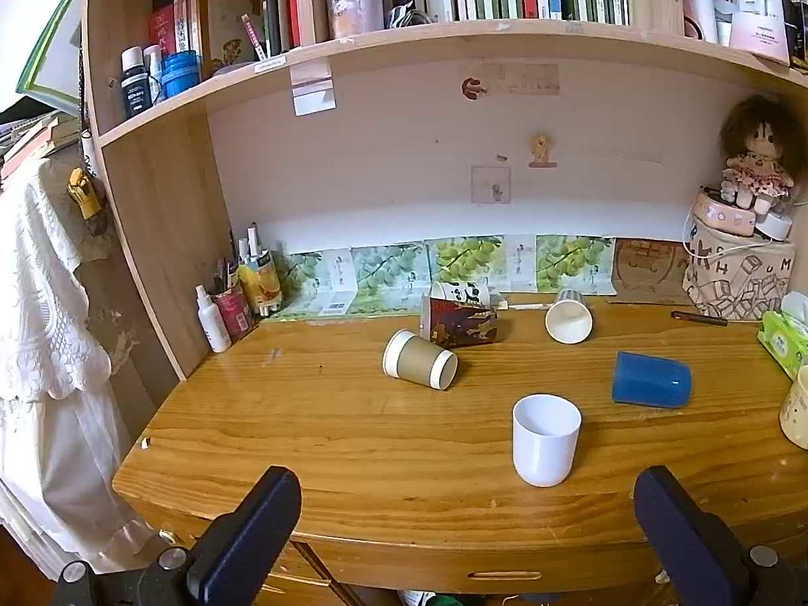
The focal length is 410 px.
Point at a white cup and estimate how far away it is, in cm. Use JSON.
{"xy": [545, 421], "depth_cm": 41.2}
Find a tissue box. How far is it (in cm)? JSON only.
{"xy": [788, 340], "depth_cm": 50.1}
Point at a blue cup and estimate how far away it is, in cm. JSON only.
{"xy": [659, 382], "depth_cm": 47.0}
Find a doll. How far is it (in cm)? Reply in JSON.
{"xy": [762, 139], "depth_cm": 48.9}
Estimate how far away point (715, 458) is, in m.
0.417
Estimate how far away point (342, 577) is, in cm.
47.7
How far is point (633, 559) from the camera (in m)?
0.385
